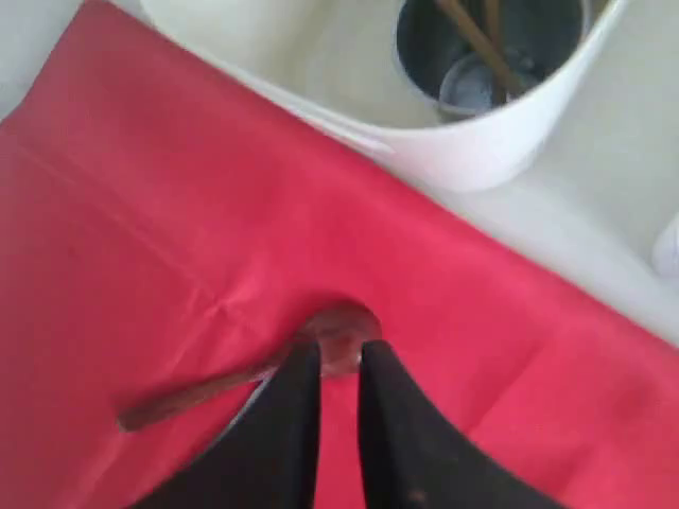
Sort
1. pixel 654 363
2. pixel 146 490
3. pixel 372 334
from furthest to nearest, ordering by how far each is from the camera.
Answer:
pixel 146 490 > pixel 372 334 > pixel 654 363

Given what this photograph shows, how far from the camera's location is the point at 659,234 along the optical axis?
0.257 meters

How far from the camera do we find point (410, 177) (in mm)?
297

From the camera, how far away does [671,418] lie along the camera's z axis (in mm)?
240

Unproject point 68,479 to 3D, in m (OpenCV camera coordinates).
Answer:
(-0.176, 0.161, 0.345)

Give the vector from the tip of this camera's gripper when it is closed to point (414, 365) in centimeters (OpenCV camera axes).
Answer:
(4.0, 3.7, 16.1)

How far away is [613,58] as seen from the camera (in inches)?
10.80

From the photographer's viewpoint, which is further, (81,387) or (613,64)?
(81,387)

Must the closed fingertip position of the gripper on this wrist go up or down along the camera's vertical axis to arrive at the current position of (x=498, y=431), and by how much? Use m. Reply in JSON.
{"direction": "down", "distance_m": 0.065}

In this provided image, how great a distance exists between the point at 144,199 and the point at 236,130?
7.9cm

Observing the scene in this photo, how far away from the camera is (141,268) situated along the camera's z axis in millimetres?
346

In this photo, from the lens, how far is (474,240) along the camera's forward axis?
0.914 ft

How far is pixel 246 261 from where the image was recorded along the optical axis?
32.1 centimetres

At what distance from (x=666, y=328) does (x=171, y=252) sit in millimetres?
280

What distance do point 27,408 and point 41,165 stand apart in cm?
17.1

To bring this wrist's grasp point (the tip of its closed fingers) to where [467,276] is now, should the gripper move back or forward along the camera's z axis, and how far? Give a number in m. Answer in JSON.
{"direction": "forward", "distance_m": 0.157}

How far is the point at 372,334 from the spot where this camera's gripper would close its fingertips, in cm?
16.9

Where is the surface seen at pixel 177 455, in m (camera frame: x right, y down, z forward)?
(-0.097, 0.135, 0.321)

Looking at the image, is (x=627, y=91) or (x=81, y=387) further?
(x=81, y=387)

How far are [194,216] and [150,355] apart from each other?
0.093 m

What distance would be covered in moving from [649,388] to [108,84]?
0.375 metres

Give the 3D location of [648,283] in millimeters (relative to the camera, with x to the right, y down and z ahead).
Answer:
(151, 24, 255)

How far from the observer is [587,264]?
0.870 feet

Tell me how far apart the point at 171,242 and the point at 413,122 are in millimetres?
171

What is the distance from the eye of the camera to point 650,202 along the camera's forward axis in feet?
0.853

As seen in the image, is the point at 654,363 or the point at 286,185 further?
the point at 286,185

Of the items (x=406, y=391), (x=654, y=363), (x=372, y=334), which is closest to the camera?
(x=406, y=391)
